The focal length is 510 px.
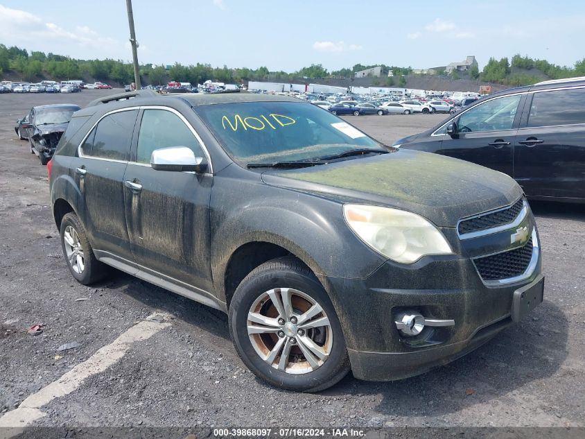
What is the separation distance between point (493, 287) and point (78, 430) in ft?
8.15

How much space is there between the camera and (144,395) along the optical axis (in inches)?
125

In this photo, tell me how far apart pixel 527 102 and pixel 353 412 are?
18.5ft

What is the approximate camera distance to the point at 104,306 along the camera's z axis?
15.3 ft

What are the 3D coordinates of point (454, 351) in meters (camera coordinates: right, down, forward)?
(0.90, 0.73, 2.81)

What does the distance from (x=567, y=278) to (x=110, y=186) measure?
425 centimetres

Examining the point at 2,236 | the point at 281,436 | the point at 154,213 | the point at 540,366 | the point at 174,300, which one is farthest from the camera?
the point at 2,236

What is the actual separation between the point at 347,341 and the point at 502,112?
18.2ft

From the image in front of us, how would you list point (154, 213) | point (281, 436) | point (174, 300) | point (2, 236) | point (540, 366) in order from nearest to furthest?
point (281, 436), point (540, 366), point (154, 213), point (174, 300), point (2, 236)

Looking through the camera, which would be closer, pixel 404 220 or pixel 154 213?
pixel 404 220

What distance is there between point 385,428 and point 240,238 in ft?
4.58

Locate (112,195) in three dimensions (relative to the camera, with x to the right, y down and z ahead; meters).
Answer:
(-1.53, -0.20, 4.31)

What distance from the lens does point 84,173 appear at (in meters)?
4.68

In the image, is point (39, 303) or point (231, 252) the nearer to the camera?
point (231, 252)

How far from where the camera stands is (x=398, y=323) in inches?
106

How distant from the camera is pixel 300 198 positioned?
3016 millimetres

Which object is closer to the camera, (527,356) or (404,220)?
(404,220)

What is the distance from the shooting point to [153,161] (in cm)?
347

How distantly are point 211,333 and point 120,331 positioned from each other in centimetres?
77

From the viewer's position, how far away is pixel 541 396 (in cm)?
296

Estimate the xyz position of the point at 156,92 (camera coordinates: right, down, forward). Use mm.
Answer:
(-1245, -1159, 4622)

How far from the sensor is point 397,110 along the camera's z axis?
55.4 meters

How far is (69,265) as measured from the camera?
5.30m
